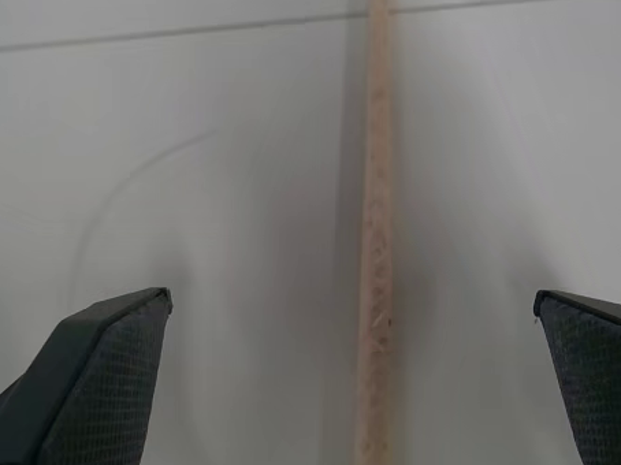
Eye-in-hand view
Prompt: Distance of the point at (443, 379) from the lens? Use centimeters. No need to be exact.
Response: About 11 centimeters

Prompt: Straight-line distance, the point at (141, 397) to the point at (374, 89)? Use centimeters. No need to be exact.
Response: About 9 centimeters

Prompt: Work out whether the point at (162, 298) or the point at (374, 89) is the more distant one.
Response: The point at (374, 89)

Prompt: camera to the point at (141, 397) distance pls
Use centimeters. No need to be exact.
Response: About 8 centimeters

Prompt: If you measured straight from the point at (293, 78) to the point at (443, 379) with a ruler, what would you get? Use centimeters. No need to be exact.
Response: About 8 centimeters

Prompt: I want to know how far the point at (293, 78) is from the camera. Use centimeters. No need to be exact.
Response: About 14 centimeters

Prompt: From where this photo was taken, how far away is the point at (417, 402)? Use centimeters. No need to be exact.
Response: About 11 centimeters

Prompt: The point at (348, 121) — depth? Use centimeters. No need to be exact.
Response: About 14 centimeters

